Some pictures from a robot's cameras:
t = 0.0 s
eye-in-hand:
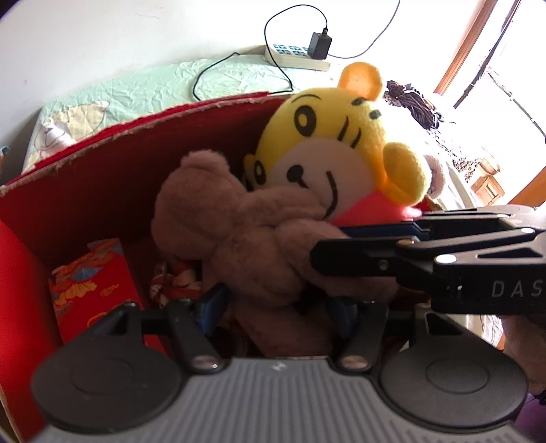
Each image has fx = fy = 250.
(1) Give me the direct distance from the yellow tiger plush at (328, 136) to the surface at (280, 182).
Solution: 4.2 cm.
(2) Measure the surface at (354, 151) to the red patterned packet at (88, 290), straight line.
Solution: 20.4 cm.
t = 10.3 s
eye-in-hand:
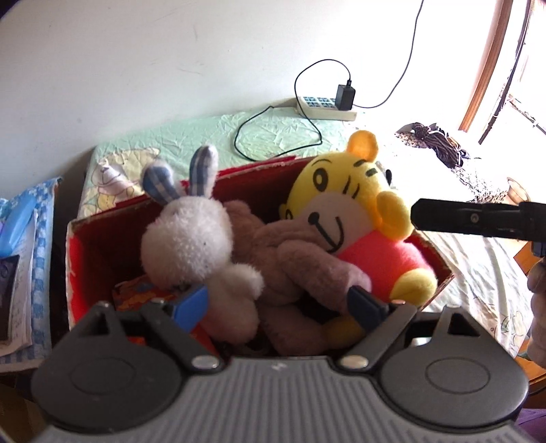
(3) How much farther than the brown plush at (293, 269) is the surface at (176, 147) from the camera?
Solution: 29.0 cm.
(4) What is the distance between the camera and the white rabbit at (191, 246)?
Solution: 15.8 cm.
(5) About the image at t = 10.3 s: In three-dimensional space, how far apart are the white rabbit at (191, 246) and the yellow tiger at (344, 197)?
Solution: 12.1 cm.
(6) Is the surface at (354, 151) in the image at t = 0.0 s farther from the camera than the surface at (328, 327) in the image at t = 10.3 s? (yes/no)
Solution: No.
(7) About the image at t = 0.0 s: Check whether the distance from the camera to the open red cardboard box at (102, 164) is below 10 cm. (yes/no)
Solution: No.
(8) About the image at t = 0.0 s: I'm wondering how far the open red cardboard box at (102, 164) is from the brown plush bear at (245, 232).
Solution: 10.8 cm.
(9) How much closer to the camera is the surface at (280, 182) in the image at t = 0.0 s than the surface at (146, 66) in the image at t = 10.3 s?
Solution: 25.0 cm.
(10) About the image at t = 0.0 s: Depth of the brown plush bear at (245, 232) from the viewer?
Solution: 13.8 cm.
